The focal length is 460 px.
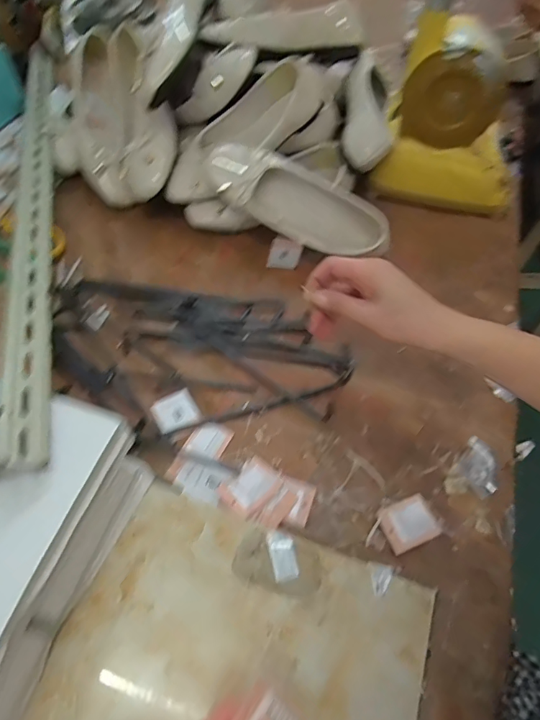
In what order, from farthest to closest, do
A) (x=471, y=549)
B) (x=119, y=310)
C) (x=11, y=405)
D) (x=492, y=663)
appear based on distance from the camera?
(x=119, y=310)
(x=471, y=549)
(x=492, y=663)
(x=11, y=405)

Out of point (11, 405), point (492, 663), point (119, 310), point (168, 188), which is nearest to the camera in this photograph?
point (11, 405)

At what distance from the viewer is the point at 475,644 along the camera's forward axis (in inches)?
14.98

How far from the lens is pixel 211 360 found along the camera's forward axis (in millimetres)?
523

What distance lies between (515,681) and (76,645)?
38.5cm

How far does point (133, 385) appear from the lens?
1.621 ft

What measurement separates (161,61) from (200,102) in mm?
97

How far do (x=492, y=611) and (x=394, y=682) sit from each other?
109 millimetres

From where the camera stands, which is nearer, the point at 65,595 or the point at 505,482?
the point at 65,595

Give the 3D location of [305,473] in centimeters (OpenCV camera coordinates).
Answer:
(3.5, 11.0, 45.0)

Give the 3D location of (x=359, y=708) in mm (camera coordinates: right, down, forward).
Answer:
(66, 257, 345)

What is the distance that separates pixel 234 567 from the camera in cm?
39.4

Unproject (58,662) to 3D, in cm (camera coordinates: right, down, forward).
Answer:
(-16.1, 23.0, 35.5)

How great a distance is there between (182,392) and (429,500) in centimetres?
27.1

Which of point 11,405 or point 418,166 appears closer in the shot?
point 11,405

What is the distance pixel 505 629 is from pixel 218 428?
0.305 m

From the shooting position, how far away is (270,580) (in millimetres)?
390

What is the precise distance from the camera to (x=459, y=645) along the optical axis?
0.377 m

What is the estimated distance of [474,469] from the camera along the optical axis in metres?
0.465

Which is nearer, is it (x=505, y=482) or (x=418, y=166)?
(x=505, y=482)

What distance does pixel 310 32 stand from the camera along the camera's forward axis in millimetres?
644

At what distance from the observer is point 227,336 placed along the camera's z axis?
547 millimetres

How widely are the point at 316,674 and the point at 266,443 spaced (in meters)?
0.194
